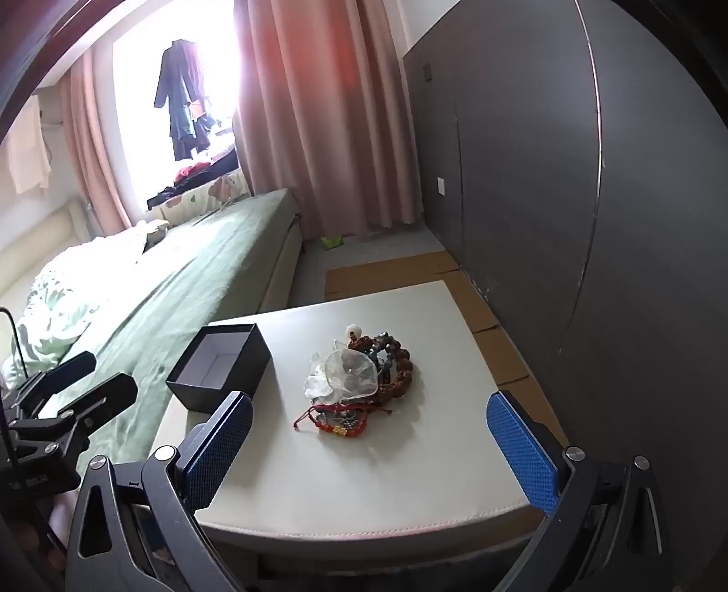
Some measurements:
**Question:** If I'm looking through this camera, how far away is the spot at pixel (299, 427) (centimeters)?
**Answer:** approximately 27.9 cm

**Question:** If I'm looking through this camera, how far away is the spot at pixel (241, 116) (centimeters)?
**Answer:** approximately 122.1 cm

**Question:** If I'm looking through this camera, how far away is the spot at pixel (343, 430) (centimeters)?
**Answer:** approximately 26.4 cm

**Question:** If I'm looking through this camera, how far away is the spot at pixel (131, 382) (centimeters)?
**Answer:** approximately 10.6 cm

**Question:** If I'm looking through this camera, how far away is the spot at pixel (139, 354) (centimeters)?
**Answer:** approximately 43.0 cm

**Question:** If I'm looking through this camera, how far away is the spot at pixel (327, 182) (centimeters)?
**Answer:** approximately 151.3 cm

